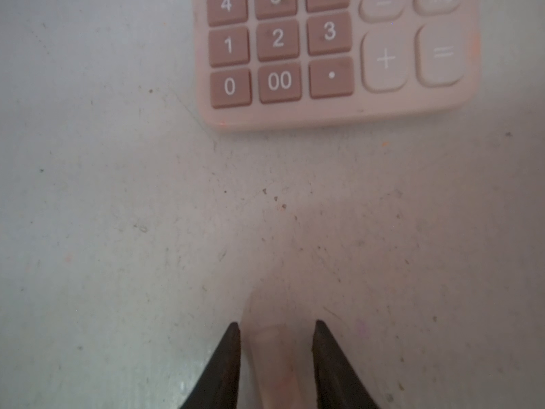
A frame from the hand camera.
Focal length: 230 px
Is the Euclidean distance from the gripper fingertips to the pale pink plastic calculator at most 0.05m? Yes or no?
no

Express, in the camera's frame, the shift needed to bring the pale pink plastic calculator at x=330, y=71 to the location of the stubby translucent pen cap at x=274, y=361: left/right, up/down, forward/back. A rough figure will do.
0.02m left, 0.11m down, 0.00m forward

